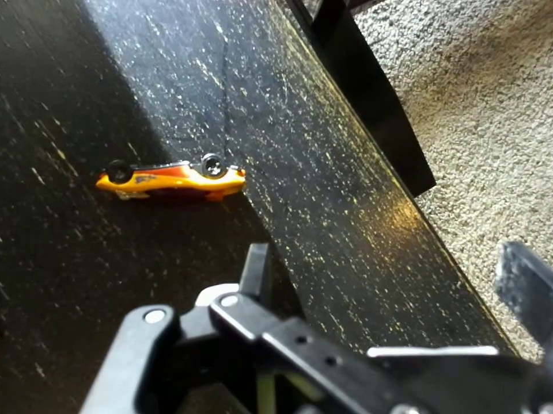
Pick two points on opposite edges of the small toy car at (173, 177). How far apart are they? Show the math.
Real size ≈ 7.3 cm
Edges: (97, 177), (245, 177)
Size in pixels = 245 - 97 = 148 px
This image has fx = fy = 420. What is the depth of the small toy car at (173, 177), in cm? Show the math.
Distance = focal length × real size / size in pixels = 420 × 7.3 / 148 = 20.7 cm
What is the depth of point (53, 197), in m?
0.22
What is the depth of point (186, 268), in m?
0.24
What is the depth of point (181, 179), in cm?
21.0
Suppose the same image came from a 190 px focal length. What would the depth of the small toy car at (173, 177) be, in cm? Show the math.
Distance = focal length × real size / size in pixels = 190 × 7.3 / 148 = 9.4 cm
